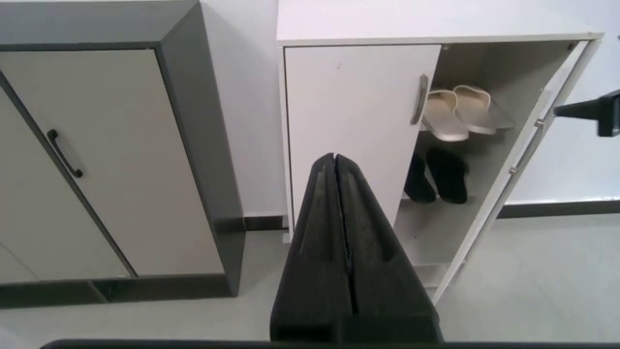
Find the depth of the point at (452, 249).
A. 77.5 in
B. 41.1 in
B. 41.1 in
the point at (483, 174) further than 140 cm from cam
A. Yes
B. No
B. No
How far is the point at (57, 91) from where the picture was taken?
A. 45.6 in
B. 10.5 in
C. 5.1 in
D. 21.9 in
D. 21.9 in
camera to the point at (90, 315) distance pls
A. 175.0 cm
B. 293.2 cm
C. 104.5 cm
C. 104.5 cm
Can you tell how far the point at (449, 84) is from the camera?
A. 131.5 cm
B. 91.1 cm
B. 91.1 cm
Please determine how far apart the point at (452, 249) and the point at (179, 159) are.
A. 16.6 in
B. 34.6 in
B. 34.6 in
